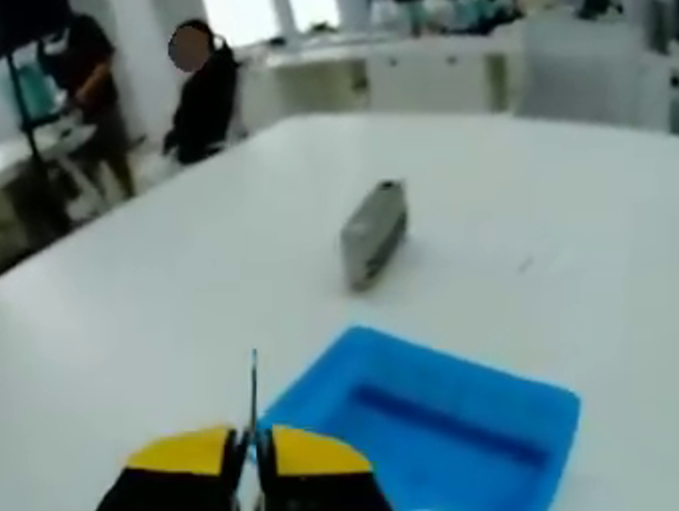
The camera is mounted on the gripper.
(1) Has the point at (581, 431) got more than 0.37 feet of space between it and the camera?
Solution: yes
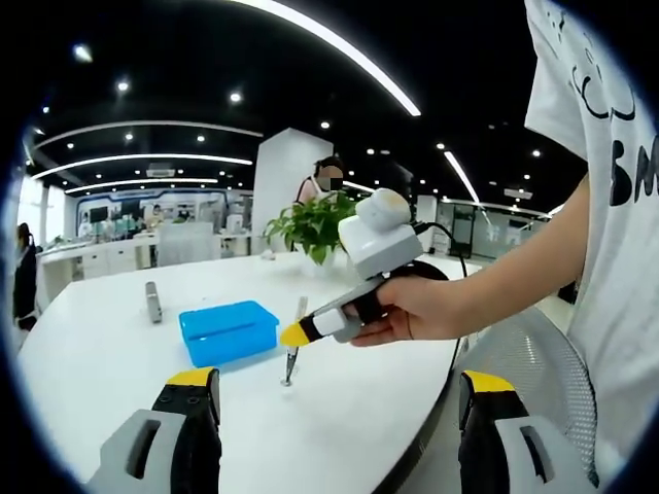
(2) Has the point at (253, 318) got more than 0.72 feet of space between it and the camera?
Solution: yes
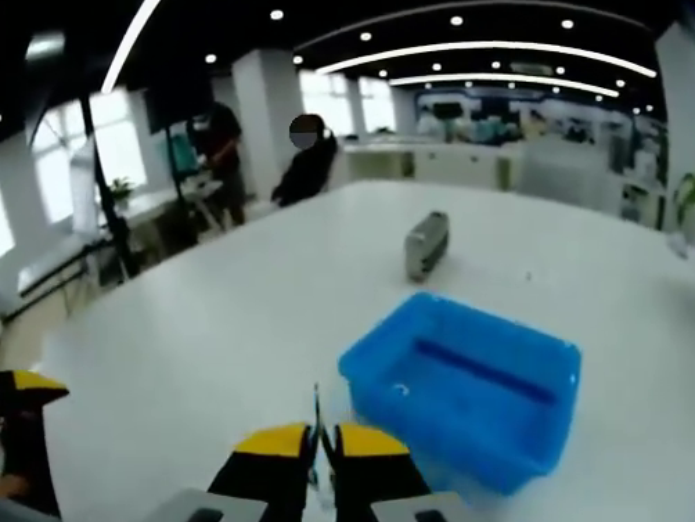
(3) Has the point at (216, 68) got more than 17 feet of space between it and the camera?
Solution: no
